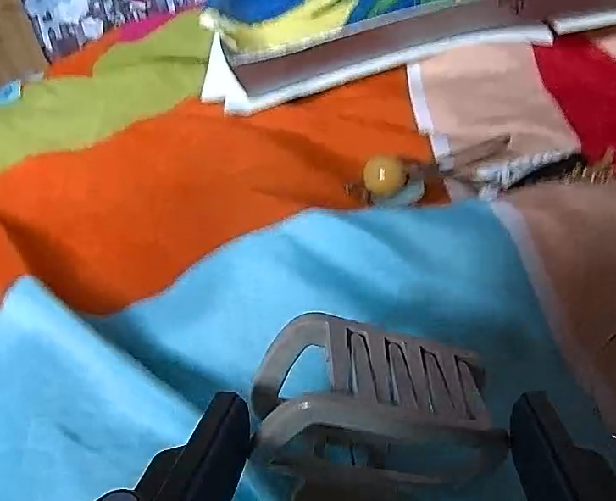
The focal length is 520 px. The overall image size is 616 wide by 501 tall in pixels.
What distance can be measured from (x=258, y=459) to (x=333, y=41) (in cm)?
25.4

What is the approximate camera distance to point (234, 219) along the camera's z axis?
22.9 centimetres

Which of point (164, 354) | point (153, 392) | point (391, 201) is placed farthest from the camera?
point (391, 201)

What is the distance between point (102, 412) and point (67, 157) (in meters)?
0.277

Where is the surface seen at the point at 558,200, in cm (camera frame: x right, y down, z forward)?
(10.0, -2.1, 19.1)

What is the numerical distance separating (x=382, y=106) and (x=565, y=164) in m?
0.115

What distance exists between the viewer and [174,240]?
0.254 metres

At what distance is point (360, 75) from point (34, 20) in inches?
45.96

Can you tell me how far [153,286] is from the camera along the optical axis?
23.9 centimetres

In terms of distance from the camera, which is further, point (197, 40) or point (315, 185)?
point (197, 40)

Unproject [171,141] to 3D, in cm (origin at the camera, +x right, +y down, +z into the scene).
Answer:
(-9.2, -7.2, 33.3)

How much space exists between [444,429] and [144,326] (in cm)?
14.9

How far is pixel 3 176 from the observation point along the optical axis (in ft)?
1.272

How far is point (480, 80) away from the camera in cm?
29.3

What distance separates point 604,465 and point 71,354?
0.191m

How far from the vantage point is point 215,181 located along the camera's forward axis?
27.2cm

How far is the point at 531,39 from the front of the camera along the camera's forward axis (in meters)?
0.298

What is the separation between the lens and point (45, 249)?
0.306 meters

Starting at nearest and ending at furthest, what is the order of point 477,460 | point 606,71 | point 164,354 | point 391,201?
point 477,460
point 164,354
point 391,201
point 606,71

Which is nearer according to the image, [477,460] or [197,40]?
[477,460]

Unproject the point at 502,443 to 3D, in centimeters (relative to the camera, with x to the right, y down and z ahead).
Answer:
(4.3, 4.4, 10.5)

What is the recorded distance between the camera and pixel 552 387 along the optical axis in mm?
153

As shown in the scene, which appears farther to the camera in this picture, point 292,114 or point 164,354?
point 292,114
